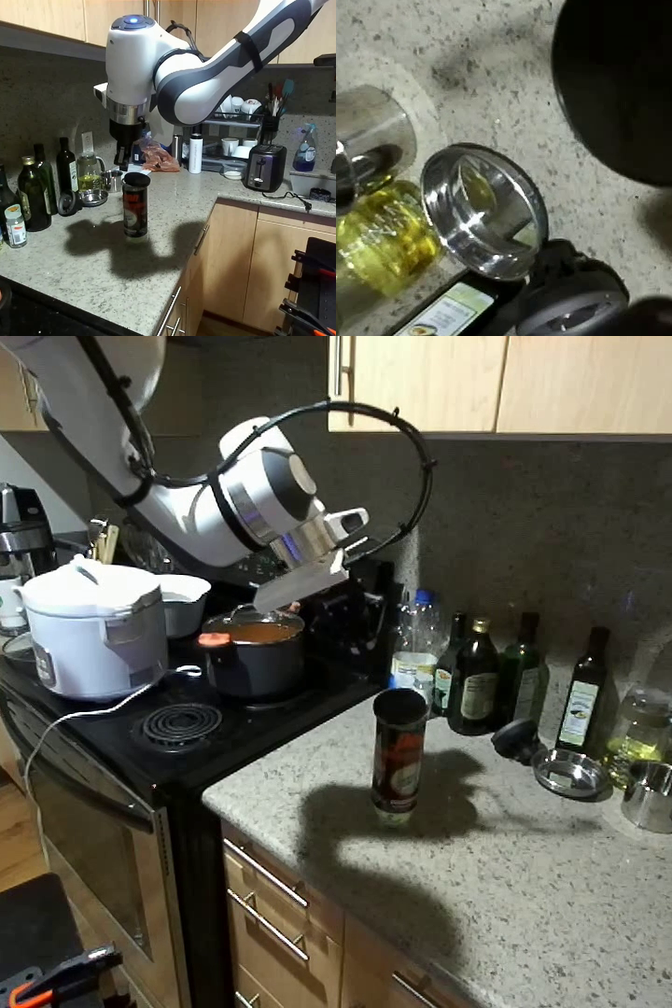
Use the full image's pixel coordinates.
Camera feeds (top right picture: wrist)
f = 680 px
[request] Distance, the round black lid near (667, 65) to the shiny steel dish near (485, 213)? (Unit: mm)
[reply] roughly 436 millimeters
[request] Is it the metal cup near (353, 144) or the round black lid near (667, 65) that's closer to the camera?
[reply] The round black lid, I think.
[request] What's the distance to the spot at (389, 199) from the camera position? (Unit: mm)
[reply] I'd estimate 674 millimeters.
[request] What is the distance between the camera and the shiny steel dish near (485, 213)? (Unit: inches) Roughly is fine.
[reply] Around 25 inches.
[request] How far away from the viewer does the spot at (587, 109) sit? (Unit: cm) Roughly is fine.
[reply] The camera is 22 centimeters from the spot at (587, 109).
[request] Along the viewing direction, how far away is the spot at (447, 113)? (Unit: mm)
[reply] Estimated at 624 millimeters.
